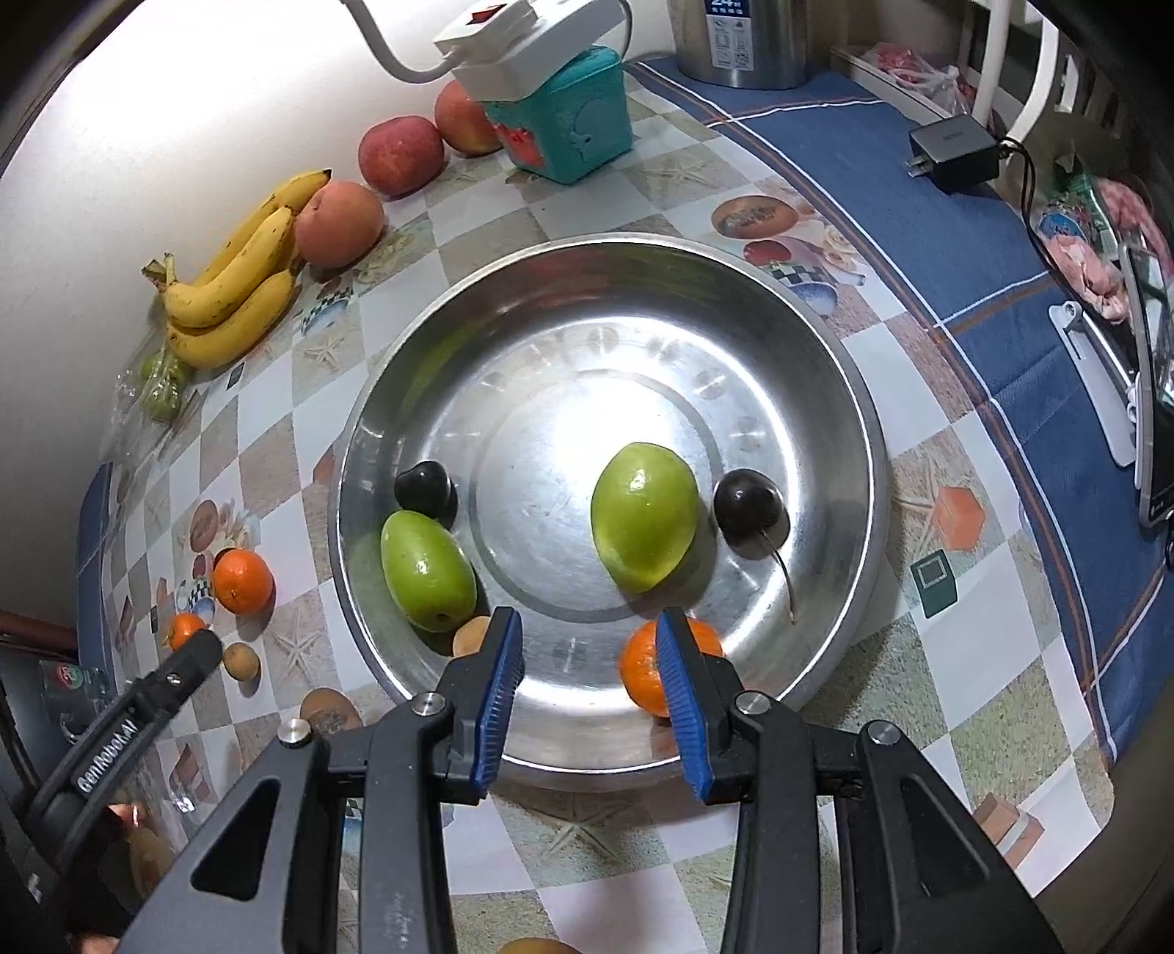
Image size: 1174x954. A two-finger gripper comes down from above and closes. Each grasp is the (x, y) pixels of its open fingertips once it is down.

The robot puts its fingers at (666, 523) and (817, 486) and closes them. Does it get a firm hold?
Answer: No

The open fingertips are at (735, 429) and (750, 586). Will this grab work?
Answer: Yes

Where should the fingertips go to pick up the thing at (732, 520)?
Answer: [[738, 581], [748, 434]]

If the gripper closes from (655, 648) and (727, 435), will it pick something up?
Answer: No

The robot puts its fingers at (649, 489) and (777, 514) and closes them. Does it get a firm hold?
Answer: No

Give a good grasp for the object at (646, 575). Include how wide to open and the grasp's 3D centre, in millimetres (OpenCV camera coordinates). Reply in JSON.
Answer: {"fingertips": [[573, 515], [723, 536]], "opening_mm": 60, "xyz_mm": [24, 8, 174]}

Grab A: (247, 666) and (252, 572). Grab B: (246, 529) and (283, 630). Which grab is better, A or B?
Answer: B

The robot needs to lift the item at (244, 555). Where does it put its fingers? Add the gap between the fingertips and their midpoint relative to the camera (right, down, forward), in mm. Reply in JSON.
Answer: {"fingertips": [[255, 633], [261, 536]], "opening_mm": 61, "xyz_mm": [-202, 50, 221]}

